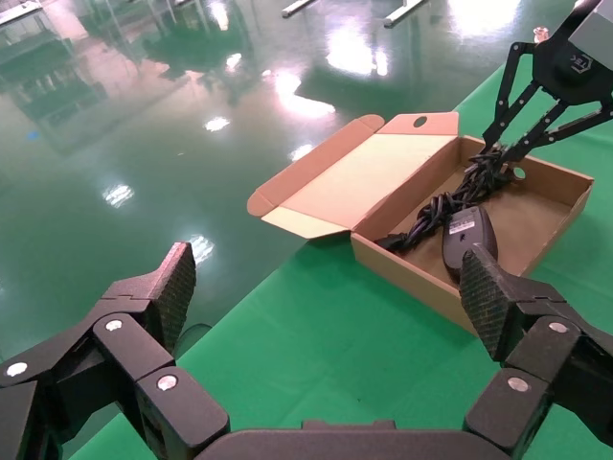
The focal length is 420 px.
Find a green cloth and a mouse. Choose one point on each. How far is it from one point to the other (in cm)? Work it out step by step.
Green cloth: pixel (330, 350), depth ≈ 44.8 cm
Mouse: pixel (469, 229), depth ≈ 49.2 cm
Gap across the image ≈ 21.2 cm
Depth gap = 49.2 - 44.8 = 4.4 cm
Total distance = √(gap across the image² + depth gap²) = √(21.2² + 4.4²) = 21.7 cm
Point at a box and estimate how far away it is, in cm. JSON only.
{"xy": [356, 189], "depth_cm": 60.7}
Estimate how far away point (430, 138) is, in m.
0.631
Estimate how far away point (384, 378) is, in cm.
41.8
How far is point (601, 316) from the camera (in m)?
0.423
